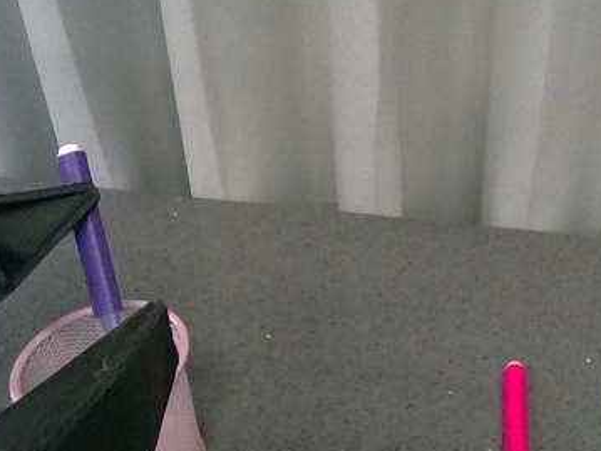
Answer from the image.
If the purple pen near x=96, y=248 is dragged toward the pink pen near x=516, y=428, which side of the purple pen near x=96, y=248 leads, right or left?
Answer:
Right.
Which piece, right or left, would the pink pen near x=516, y=428 land in if the picture were sliced top to bottom at a point between the pink pen near x=516, y=428 and the pink cup near x=183, y=433?
Answer:
Right.
If the items were numbered upward starting from the bottom of the picture, which of the purple pen near x=96, y=248 or the pink pen near x=516, y=428 gets the larger number?
Answer:
The purple pen.
From the camera's view, which way, left or right, would the gripper need to slide to meet the pink cup near x=183, y=433?
Answer:
Left.
